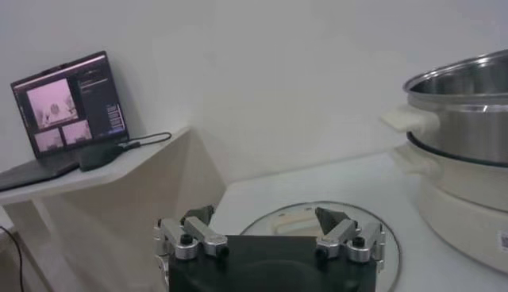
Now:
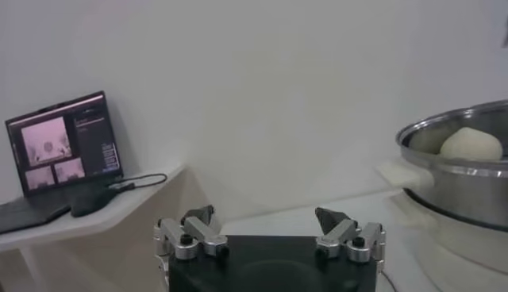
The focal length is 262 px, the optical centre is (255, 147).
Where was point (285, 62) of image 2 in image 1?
[290, 16]
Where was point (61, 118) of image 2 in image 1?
[65, 80]
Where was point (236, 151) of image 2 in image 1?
[240, 111]
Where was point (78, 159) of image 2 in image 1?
[85, 121]
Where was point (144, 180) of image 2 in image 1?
[150, 139]
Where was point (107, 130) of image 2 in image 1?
[111, 91]
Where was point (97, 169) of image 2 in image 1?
[103, 131]
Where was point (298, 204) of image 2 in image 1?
[302, 164]
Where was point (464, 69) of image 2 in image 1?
[483, 19]
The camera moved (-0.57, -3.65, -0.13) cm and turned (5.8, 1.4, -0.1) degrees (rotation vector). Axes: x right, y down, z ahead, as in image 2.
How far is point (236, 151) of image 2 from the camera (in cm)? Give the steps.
Match in image 1: (240, 111)
Lens distortion: small
With the camera's turn undone = (240, 111) rotated by (-5.8, -1.4, 0.1) degrees = (234, 138)
Disparity in y = 138 - 151 = -13 px
Pixels from centre = 138 - 147 = -9 px
Depth = (focal length * move down - pixels from centre * move ahead) / disparity = (262 * (-3.65) - (-9) * (-0.13)) / (-13) = (-956.3 - 1.17) / (-13) = -957.47 / (-13) = 73.7 cm
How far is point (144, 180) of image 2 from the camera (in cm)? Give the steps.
Match in image 1: (150, 139)
Lens distortion: small
With the camera's turn undone = (150, 139) rotated by (-5.8, -1.4, 0.1) degrees = (142, 165)
Disparity in y = 165 - 180 = -15 px
Pixels from centre = 165 - 147 = 18 px
Depth = (focal length * move down - pixels from centre * move ahead) / disparity = (262 * (-3.65) - 18 * (-0.13)) / (-15) = (-956.3 - (-2.34)) / (-15) = -953.96 / (-15) = 63.6 cm
